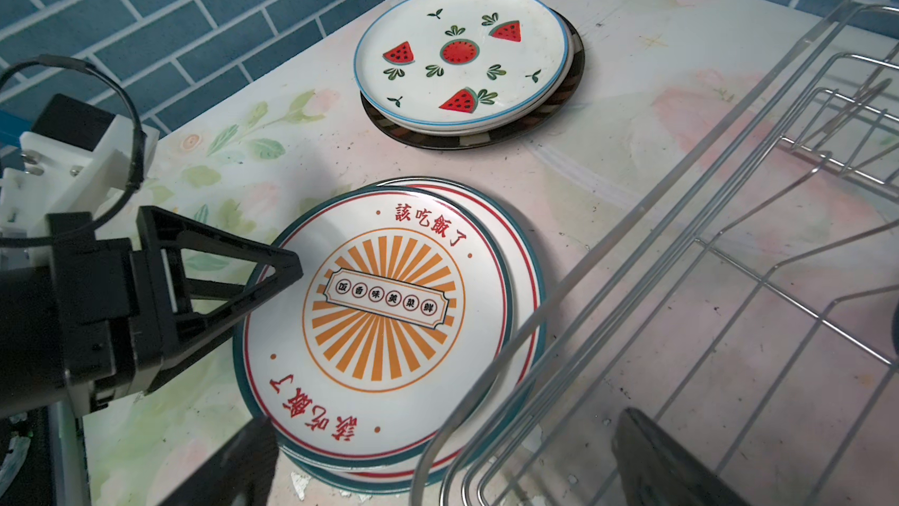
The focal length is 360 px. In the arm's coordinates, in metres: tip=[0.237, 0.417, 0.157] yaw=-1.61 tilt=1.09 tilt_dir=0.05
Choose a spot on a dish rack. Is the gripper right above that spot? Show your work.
Dish rack: pixel (726, 306)
Spot straight below the gripper: (480, 466)
Gap right in the picture ~ 0.166 m
Gap up in the picture ~ 0.079 m
Picture right, in the arm's axes = (cos(yaw), sin(yaw)) = (cos(-1.61), sin(-1.61)) = (-0.039, -0.999)
Picture up, in the arm's axes = (-sin(yaw), cos(yaw)) = (0.999, -0.039)
Move = gap right * picture right + gap up * picture up = 0.166 * (-0.039, -0.999) + 0.079 * (0.999, -0.039) = (0.072, -0.169) m
Target = tip + move = (0.237, 0.417) + (0.072, -0.169) = (0.309, 0.248) m
Distance to move = sqrt(0.072**2 + (-0.169)**2) = 0.184 m
Lined up (within 0.02 m)? 0.184 >= 0.02, so no
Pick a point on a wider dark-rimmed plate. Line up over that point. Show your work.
Wider dark-rimmed plate: pixel (443, 142)
Spot straight below the gripper: (480, 466)
Gap right in the picture ~ -0.012 m
Gap up in the picture ~ 0.224 m
Picture right, in the arm's axes = (cos(yaw), sin(yaw)) = (cos(-1.61), sin(-1.61)) = (-0.039, -0.999)
Picture up, in the arm's axes = (-sin(yaw), cos(yaw)) = (0.999, -0.039)
Move = gap right * picture right + gap up * picture up = -0.012 * (-0.039, -0.999) + 0.224 * (0.999, -0.039) = (0.224, 0.003) m
Target = tip + move = (0.237, 0.417) + (0.224, 0.003) = (0.461, 0.420) m
Distance to move = sqrt(0.224**2 + 0.003**2) = 0.224 m
Lined up before moving (within 0.02 m)? 0.224 >= 0.02, so no
